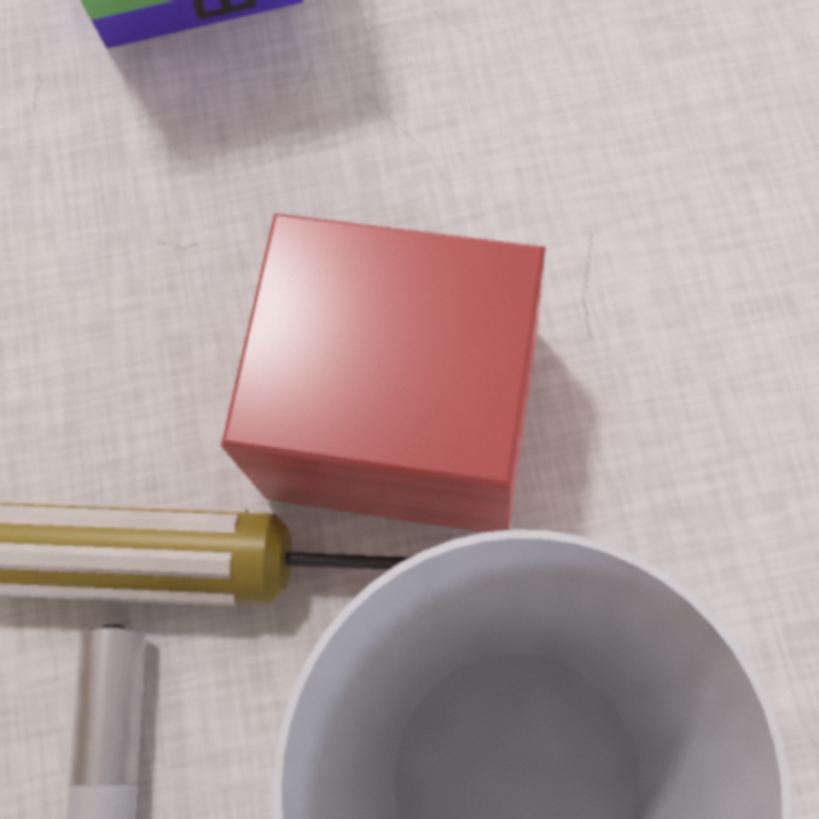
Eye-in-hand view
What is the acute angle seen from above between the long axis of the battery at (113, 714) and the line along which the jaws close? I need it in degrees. 88
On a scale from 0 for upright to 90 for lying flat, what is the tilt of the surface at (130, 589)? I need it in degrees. 37
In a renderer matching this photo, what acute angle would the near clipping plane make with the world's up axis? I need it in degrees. 72
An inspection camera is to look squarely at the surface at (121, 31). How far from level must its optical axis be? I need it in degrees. 0
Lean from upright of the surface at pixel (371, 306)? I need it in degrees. 90
